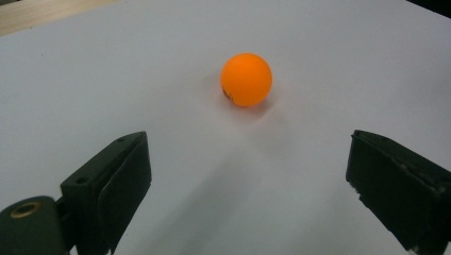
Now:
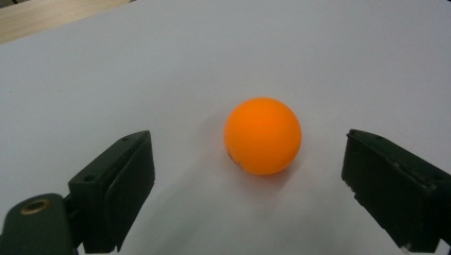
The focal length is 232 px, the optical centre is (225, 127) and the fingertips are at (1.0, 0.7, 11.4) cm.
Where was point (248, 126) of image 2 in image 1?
[237, 69]
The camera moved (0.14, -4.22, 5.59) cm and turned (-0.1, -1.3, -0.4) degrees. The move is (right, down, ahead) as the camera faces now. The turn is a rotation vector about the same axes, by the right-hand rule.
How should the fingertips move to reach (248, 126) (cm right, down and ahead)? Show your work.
In image 1: (237, 69)
Lens distortion: small
Corrected for the turn = (237, 69) rotated by (0.1, 1.3, 0.4) degrees = (243, 69)
Parallax in y = 69 − 126 = -57 px
Pixels from centre = 69 − 127 = -58 px
Depth = (focal length × move down − pixels from centre × move ahead) / parallax = (232 × (-4.22) − (-58) × 5.59) / (-57) = (-979.04 − (-324.22)) / (-57) = -654.82 / (-57) = 11.5 cm
Right of the camera = (x − centre x) × depth / focal length = (248 − 225) × 11.5 / 232 = 1.1 cm
Down from the camera = (y − centre y) × depth / focal length = (126 − 127) × 11.5 / 232 = 0.0 cm
Offset = (right, down, depth) − fingertips = (1.1, 0.0, 11.5) − (1.0, 0.7, 11.4) = (0.1, -0.7, 0.1) cm
Would the fingertips close on that exact spot? yes
